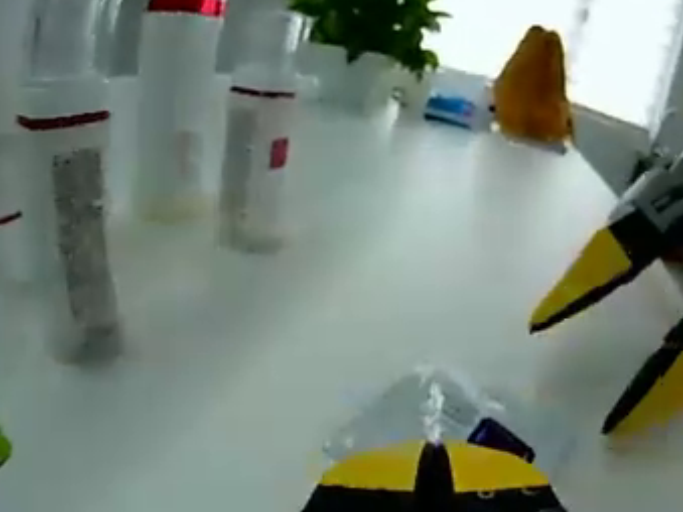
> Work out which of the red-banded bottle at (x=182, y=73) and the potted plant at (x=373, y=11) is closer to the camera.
the red-banded bottle
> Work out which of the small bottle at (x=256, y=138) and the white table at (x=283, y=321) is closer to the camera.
the white table
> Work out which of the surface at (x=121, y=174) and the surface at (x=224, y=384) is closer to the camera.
the surface at (x=224, y=384)
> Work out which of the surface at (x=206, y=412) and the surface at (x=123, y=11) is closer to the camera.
the surface at (x=206, y=412)
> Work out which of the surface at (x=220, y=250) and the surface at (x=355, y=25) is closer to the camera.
the surface at (x=220, y=250)
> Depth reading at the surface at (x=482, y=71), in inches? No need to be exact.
78 inches
